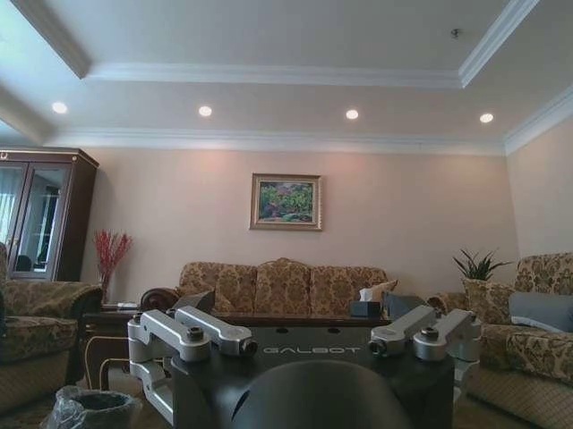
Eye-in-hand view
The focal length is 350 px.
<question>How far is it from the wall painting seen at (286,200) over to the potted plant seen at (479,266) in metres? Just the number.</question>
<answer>2.06</answer>
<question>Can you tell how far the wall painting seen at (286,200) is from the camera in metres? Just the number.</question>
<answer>3.86</answer>
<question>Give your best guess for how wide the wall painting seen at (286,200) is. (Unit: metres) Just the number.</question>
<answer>0.77</answer>
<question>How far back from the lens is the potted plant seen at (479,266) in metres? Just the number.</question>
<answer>3.40</answer>
